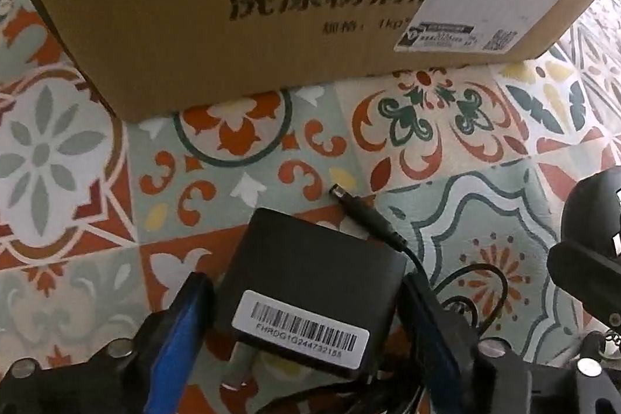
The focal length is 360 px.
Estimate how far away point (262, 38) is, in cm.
11.5
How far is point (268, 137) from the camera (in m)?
0.145
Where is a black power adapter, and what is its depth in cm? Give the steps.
Position in the image: (307, 292)
Opposite edges: (228, 269), (392, 319)
Apparent size = √((392 - 228)² + (319 - 269)²) = 171 px
Physical size ≈ 5.1 cm
Depth = focal length · physical size / apparent size = 360 · 5.1 / 171 = 10.7 cm
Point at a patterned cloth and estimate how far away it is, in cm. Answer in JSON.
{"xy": [22, 222], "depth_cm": 12.1}
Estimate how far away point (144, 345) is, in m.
0.076
